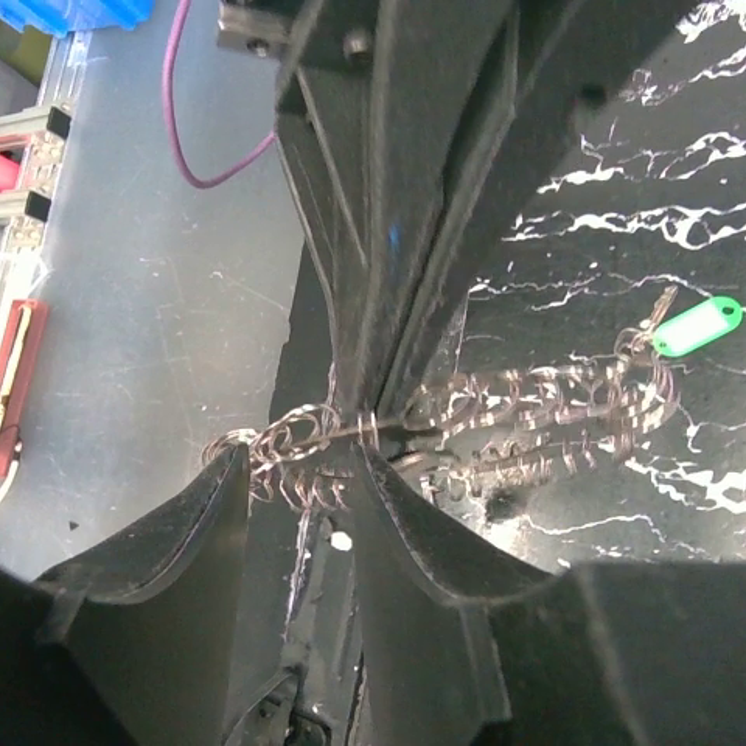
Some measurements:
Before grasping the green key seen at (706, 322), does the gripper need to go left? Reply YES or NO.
NO
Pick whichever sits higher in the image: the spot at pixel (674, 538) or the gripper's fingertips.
the gripper's fingertips
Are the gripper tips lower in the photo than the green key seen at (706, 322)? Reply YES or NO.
YES
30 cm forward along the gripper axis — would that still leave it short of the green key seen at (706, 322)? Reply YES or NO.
NO
